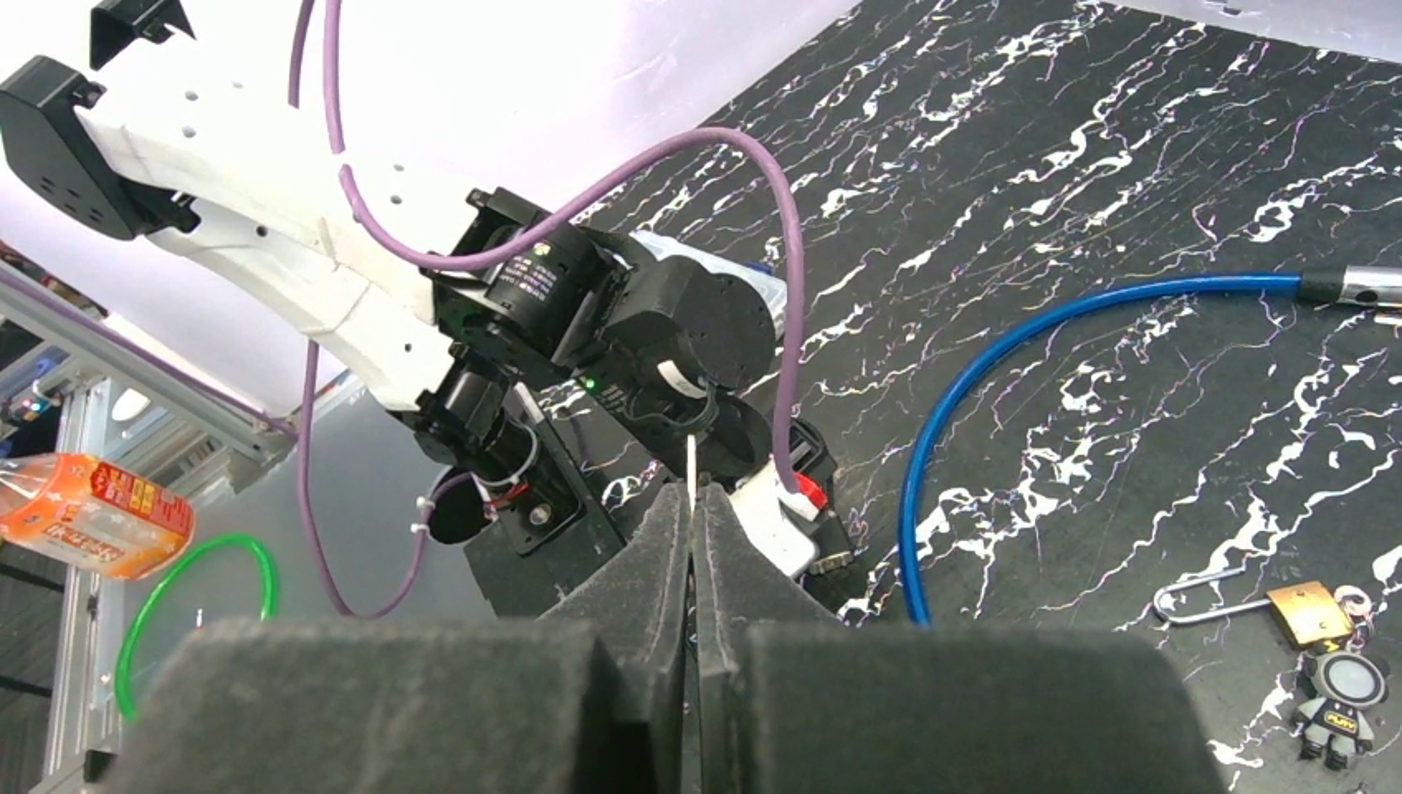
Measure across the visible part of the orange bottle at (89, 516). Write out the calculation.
True size ≈ 10.8 cm
Opposite edges: (73, 564), (109, 463)
Size in pixels = √((109 − 73)² + (564 − 463)²) = 107 px
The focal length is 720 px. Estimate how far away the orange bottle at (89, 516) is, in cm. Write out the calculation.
Distance from the camera = focal length × true size / size in pixels = 720 × 10.8 / 107 = 72.7 cm
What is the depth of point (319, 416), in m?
0.841
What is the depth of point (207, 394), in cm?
77.2
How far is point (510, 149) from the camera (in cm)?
81.9
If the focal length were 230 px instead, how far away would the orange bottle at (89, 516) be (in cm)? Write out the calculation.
Distance from the camera = focal length × true size / size in pixels = 230 × 10.8 / 107 = 23.2 cm
